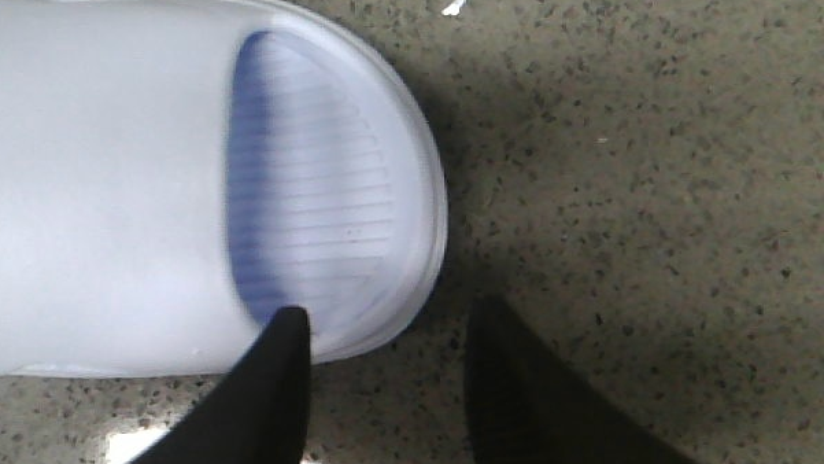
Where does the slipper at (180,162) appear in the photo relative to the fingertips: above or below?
The slipper at (180,162) appears above the fingertips in the photo.
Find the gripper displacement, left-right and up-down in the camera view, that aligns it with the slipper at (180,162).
You'd go 4.5 centimetres to the left and 2.2 centimetres up.
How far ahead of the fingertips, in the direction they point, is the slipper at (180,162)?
3.6 centimetres in the pointing direction.
